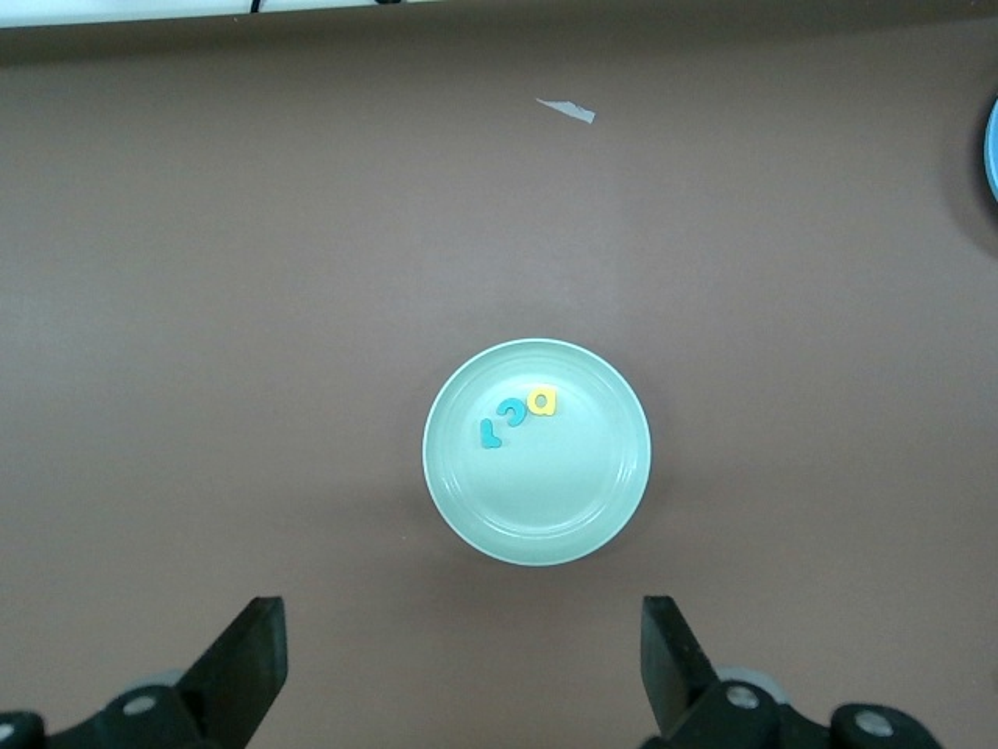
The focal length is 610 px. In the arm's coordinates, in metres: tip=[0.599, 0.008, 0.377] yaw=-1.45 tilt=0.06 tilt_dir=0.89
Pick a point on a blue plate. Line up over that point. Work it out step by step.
Blue plate: pixel (535, 437)
Spot straight below the gripper: (510, 430)
Error right in the picture ~ 0.022 m
Error up in the picture ~ -0.006 m
Picture right, in the arm's axes = (cos(yaw), sin(yaw)) = (cos(-1.45), sin(-1.45)) = (0.121, -0.993)
Picture up, in the arm's axes = (-sin(yaw), cos(yaw)) = (0.993, 0.121)
Move = error right * picture right + error up * picture up = 0.022 * (0.121, -0.993) + (-0.006) * (0.993, 0.121) = (-0.003, -0.023) m
New position = tip + move = (0.599, 0.008) + (-0.003, -0.023) = (0.596, -0.015) m
Length of the move = sqrt((-0.003)**2 + (-0.023)**2) = 0.023 m
Already lined up (within 0.02 m)? 0.023 >= 0.02, so no
